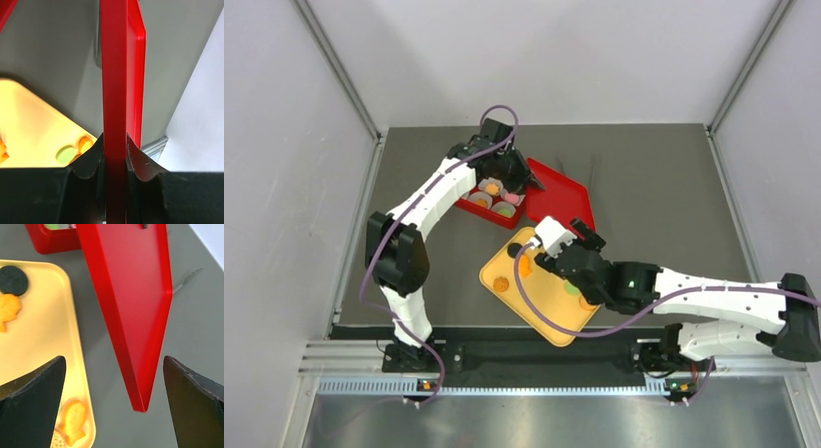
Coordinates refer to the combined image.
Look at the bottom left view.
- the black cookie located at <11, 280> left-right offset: left 15.4 cm
